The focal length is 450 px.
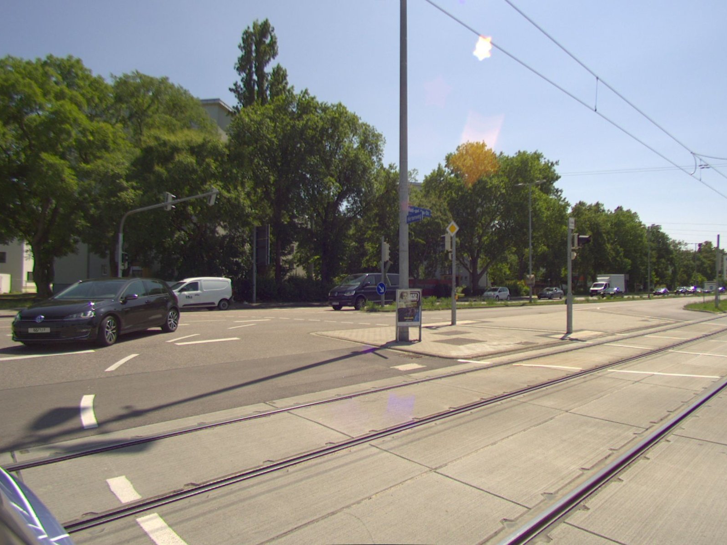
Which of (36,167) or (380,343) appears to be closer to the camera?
(380,343)

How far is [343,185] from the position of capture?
126 ft

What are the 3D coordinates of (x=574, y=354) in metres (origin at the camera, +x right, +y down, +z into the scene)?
(4.56, 1.73, 9.58)

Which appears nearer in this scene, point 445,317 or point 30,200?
point 445,317

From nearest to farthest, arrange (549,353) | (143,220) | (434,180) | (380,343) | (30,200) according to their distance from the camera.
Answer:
(549,353), (380,343), (143,220), (30,200), (434,180)

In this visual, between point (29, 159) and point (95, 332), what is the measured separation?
107 feet

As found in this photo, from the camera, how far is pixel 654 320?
738 inches

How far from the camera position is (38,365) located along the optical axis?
26.0 ft

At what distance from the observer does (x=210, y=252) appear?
32176 mm

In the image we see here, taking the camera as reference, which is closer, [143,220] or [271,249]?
[143,220]

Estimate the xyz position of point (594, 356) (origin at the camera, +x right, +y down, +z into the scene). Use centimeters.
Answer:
(488, 172, 936)

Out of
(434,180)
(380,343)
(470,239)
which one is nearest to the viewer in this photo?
(380,343)

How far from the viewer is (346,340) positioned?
443 inches

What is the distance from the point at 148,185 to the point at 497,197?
122ft

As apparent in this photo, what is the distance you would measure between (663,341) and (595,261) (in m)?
74.2

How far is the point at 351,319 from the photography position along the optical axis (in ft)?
57.3

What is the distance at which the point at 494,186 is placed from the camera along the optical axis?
49.9 metres

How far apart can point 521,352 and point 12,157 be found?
1755 inches

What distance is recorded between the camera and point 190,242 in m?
36.0

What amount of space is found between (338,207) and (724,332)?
29524 millimetres

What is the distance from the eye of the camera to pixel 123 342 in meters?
10.3

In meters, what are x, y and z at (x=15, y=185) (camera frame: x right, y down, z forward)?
(-23.52, -5.76, 31.74)

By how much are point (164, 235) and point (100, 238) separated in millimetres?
7665
